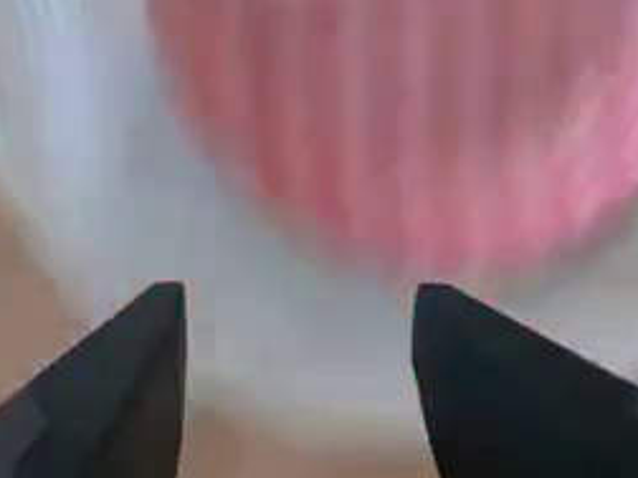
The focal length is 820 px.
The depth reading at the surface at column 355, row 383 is 31.1 centimetres.
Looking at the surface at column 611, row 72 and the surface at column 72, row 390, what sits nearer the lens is the surface at column 72, row 390.
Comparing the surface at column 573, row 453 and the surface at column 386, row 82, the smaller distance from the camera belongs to the surface at column 573, row 453.
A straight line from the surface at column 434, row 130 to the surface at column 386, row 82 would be 2.5 centimetres long.
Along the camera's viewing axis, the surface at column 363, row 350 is 30.9 centimetres out.
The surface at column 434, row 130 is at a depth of 29.2 centimetres.
